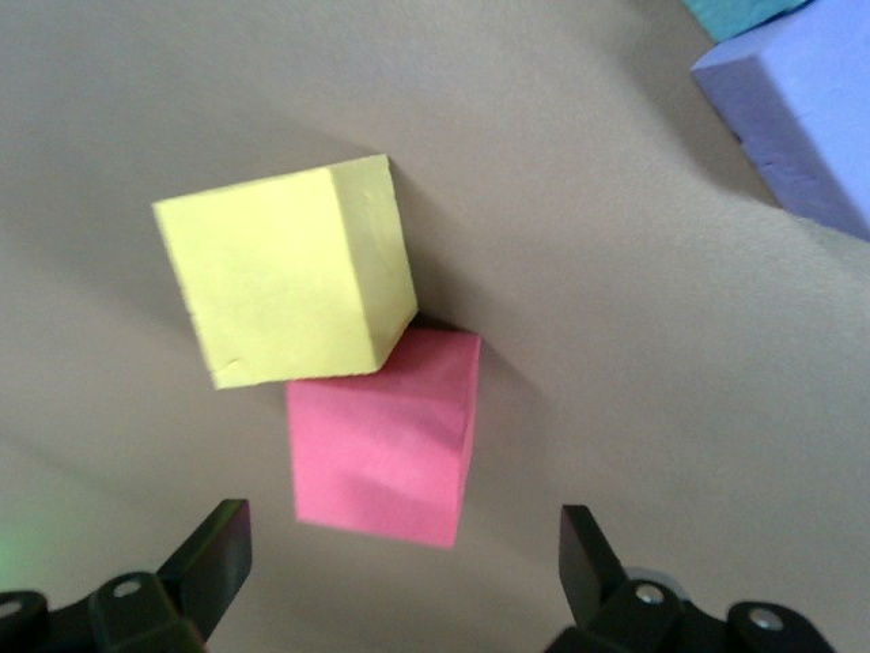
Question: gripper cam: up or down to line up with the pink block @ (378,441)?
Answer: up

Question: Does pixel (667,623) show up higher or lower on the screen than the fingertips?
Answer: lower

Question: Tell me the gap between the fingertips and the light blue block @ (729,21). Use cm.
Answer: 17.8

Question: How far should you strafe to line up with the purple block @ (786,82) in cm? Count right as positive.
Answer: 9.1

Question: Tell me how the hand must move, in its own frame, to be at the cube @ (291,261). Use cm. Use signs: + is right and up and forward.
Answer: (-3.3, 8.3, -0.2)

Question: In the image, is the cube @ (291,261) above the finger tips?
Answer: yes

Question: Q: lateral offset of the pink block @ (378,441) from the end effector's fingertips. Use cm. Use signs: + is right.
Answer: -0.9

